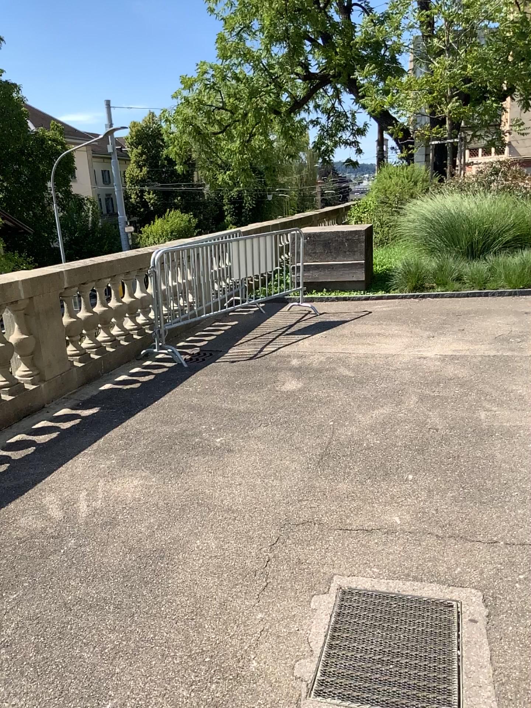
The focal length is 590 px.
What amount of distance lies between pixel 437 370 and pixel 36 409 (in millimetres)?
3332

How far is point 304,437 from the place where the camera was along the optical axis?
3850 mm

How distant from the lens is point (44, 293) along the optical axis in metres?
4.86

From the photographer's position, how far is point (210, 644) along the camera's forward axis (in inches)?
82.6

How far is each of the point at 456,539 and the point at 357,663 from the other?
839 millimetres

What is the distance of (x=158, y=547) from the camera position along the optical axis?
272cm

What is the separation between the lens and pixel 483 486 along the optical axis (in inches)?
117

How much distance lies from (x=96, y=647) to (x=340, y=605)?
0.90m

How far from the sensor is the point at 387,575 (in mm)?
2363

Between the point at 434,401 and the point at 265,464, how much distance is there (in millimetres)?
1463

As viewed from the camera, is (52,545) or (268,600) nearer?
(268,600)

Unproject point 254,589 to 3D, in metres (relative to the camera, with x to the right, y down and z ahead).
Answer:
(-0.04, 0.98, 2.37)

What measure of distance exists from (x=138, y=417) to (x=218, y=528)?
180 cm

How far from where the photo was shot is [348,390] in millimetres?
4691

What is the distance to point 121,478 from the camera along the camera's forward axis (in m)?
3.46

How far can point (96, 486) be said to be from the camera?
11.1 feet

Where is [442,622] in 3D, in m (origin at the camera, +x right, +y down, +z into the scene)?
(0.63, 0.98, 2.09)

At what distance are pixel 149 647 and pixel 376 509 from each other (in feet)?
4.13

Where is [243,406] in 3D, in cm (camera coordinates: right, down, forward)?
(-16, 46, 452)
